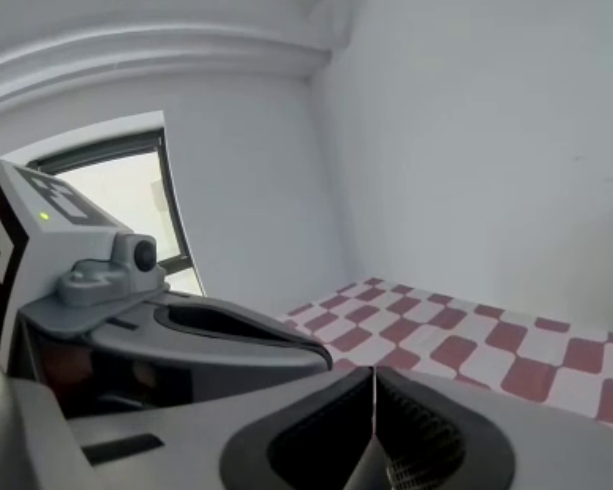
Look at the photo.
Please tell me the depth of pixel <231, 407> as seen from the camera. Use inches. It's roughly 2.7 in from the lens.
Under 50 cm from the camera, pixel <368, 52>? No
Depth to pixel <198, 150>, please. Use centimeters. 136.4 cm from the camera.
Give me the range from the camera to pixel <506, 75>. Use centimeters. Roughly 57.7 cm from the viewpoint.
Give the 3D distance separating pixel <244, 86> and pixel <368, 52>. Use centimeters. Straight line: 81.6 cm.
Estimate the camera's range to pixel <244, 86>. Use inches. Maybe 56.6 in.
